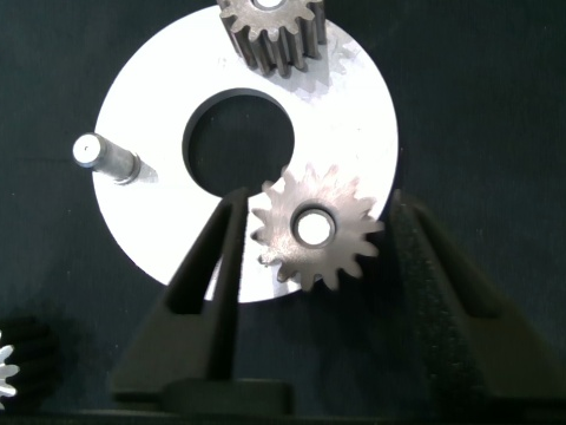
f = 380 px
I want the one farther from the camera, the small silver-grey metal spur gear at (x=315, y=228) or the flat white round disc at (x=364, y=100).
The flat white round disc
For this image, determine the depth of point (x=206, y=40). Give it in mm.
181 mm
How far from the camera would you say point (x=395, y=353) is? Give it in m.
0.156 m
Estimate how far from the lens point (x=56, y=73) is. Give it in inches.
7.7 in
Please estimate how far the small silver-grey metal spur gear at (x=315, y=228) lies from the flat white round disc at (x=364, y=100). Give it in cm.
7.1 cm
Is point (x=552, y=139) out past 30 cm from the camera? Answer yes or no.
No
